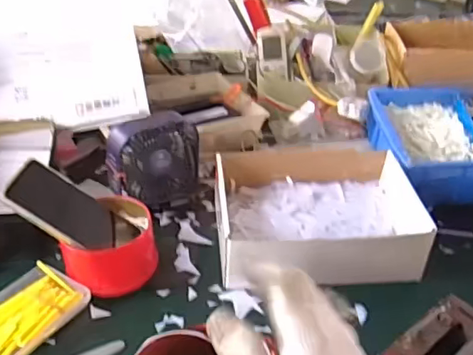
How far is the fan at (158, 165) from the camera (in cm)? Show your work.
Opposite edges: (160, 111), (159, 209)
Real size ≈ 13.0 cm
Size in pixels = √((160 - 159)² + (209 - 111)²) = 98 px
Focal length ≈ 540 px
Distance from the camera = focal length · real size / size in pixels = 540 · 13.0 / 98 = 71.6 cm
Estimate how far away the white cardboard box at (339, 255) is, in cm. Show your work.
Opposite edges: (217, 231), (434, 222)
Real size ≈ 27.5 cm
Size in pixels = √((434 - 217)² + (231 - 222)²) = 217 px
Distance from the camera = focal length · real size / size in pixels = 540 · 27.5 / 217 = 68.4 cm
